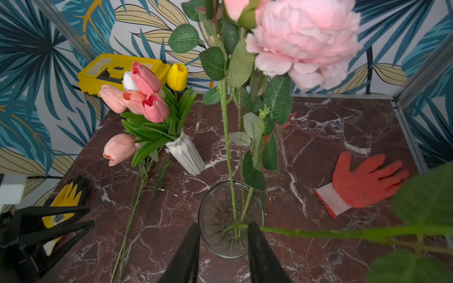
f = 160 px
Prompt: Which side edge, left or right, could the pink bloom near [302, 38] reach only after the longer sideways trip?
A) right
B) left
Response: B)

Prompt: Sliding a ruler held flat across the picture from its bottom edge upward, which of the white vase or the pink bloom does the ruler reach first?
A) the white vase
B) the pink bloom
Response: A)

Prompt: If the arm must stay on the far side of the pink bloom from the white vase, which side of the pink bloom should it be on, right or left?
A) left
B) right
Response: B)

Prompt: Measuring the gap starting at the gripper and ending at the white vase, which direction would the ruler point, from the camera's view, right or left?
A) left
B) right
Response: A)

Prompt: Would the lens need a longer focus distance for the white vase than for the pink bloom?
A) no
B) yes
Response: B)

